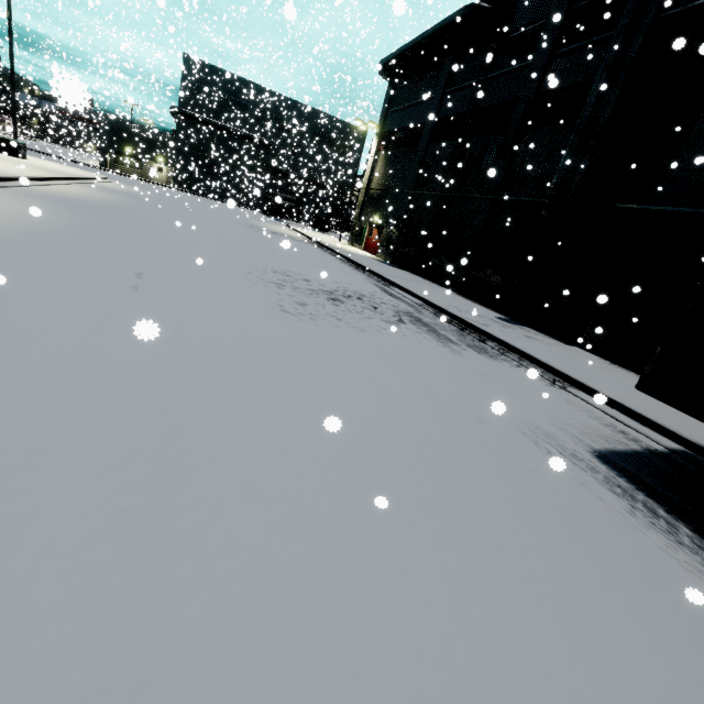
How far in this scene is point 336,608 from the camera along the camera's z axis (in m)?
2.21

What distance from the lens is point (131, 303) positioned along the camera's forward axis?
600 centimetres

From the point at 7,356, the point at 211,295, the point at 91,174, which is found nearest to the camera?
the point at 7,356

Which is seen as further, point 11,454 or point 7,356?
point 7,356

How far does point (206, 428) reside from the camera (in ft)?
11.4

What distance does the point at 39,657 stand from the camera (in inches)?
64.9

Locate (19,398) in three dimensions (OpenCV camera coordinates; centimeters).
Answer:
(-300, 42, 317)

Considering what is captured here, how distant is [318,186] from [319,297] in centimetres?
4813

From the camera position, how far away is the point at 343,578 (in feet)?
7.94

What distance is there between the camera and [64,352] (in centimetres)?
405

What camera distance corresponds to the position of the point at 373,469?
11.7ft

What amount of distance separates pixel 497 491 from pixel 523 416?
258cm

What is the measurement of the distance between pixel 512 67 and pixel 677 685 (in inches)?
893

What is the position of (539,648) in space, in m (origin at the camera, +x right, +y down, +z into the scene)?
(1.24, 1.96, 2.33)

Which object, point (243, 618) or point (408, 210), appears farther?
point (408, 210)

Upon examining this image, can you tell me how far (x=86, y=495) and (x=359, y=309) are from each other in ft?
27.2

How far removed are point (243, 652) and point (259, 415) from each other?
89.5 inches

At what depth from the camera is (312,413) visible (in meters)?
4.25

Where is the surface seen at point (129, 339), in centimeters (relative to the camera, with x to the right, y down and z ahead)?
(-301, -17, 475)

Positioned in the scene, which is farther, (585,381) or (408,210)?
(408,210)

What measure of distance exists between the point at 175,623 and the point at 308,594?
2.51ft

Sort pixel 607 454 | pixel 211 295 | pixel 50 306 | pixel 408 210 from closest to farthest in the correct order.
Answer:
1. pixel 50 306
2. pixel 607 454
3. pixel 211 295
4. pixel 408 210

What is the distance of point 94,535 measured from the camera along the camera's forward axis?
223 centimetres
